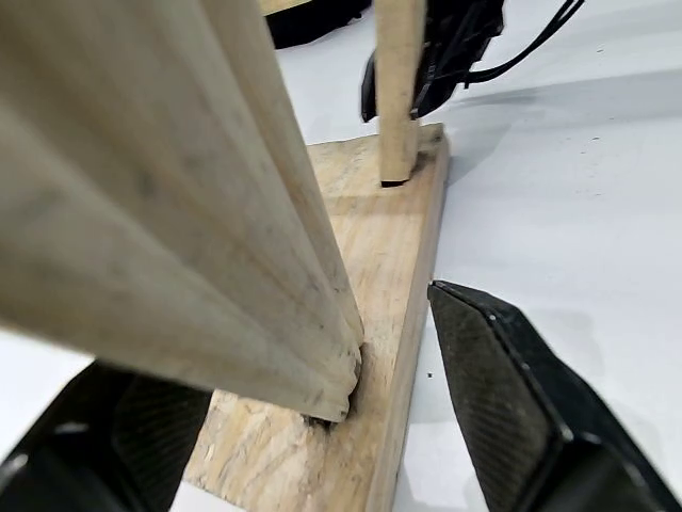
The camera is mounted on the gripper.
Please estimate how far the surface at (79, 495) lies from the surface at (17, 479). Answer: 1.7cm.
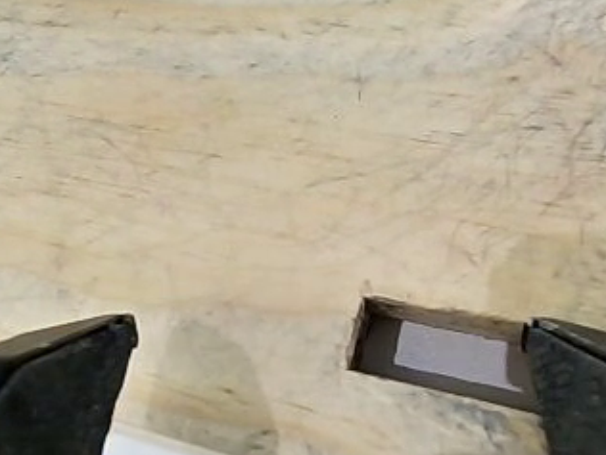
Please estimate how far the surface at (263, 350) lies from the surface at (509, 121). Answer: 6.9cm.
